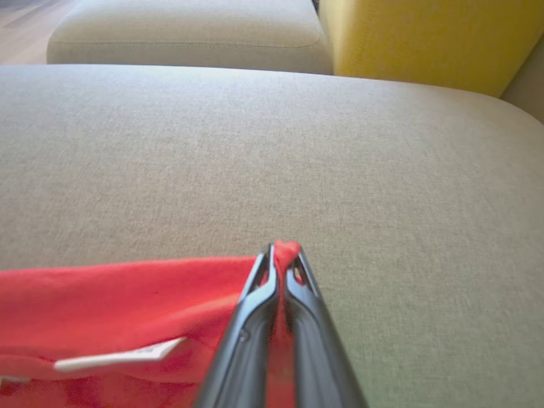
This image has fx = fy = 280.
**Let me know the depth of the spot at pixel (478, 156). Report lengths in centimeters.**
About 28.2 cm.

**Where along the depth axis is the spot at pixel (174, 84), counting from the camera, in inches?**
Close to 13.3 in.

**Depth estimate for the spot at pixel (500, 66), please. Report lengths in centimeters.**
44.7 cm from the camera.

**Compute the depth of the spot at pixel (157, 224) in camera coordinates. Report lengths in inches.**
About 8.0 in from the camera.

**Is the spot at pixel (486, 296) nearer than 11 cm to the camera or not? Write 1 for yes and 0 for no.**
0

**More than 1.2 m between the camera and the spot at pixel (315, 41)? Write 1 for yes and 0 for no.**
0

